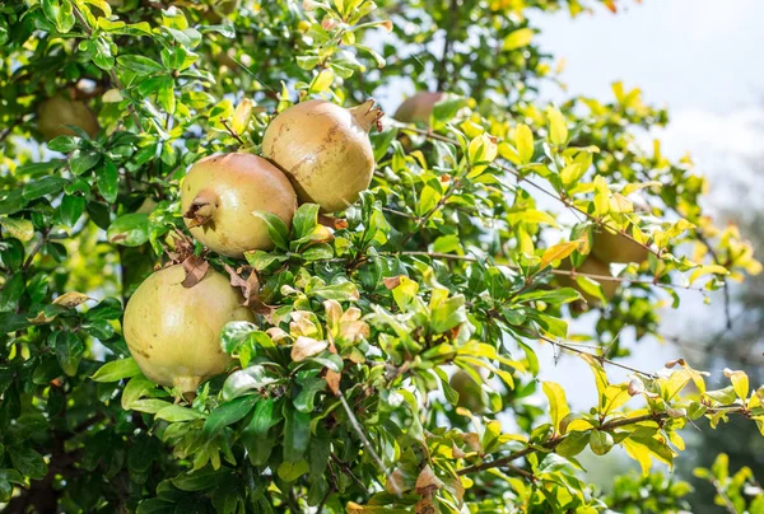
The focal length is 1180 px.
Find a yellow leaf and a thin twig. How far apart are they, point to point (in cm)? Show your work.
Yellow leaf: at (555, 403), depth ≈ 84.7 cm
Thin twig: at (553, 271), depth ≈ 92.0 cm
Offset across the image ≈ 9.5 cm
Depth offset = 92.0 - 84.7 = 7.3 cm
Straight-line distance = √(offset across the image² + depth offset²) = √(9.5² + 7.3²) = 12.0 cm
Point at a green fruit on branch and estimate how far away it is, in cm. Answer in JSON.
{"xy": [181, 326], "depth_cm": 74.3}
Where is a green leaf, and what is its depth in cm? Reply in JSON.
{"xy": [247, 381], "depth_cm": 68.3}
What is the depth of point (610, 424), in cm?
81.3
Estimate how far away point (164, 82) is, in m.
0.869
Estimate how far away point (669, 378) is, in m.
0.796
